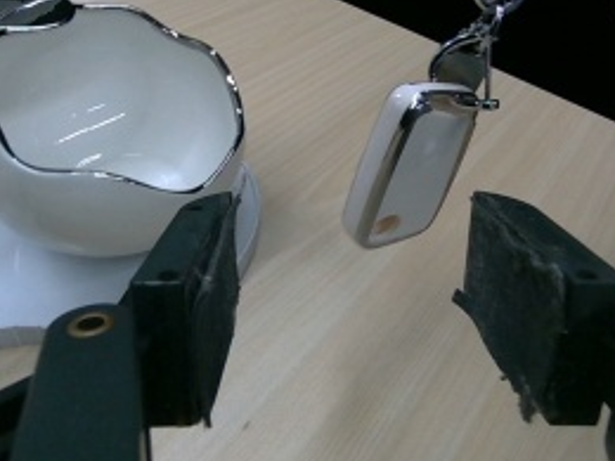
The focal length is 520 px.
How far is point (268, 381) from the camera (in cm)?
24.1
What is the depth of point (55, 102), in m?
0.271
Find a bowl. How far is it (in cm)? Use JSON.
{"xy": [98, 128], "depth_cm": 28.8}
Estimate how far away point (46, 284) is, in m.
0.248
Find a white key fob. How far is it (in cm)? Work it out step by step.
Pixel: (417, 140)
Endpoints: (373, 248), (442, 84)
Size in pixels = sqrt((442 - 373)^2 + (248 - 84)^2) = 178 px
Actual size: about 6.1 cm
Depth = focal length * actual size / size in pixels = 520 * 6.1 / 178 = 17.8 cm
